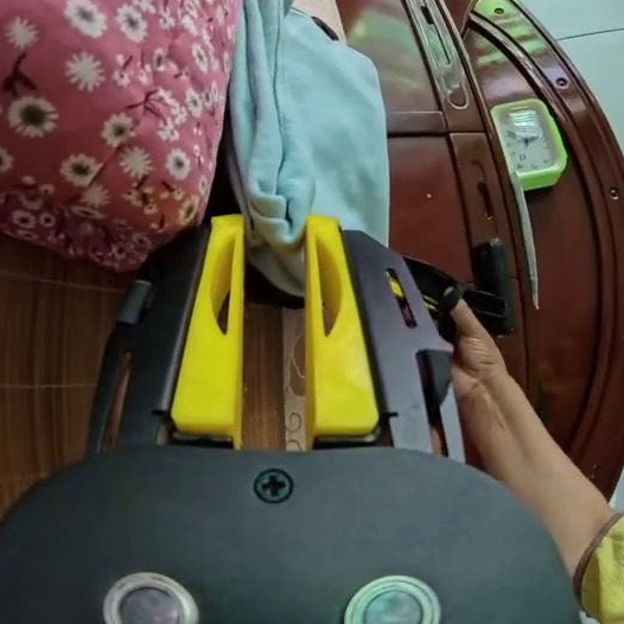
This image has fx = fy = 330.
Which one is deeper in the image, point <380, 12> or point <229, 492>?
point <380, 12>
Which one is deeper in the image, point <223, 478> or point <18, 464>?
point <18, 464>
Give me the depth of point <453, 80>.
526 mm
How far does point <570, 177> lie from the point of view of this shot?
555 mm
Depth reading at point <440, 110>?
529 mm
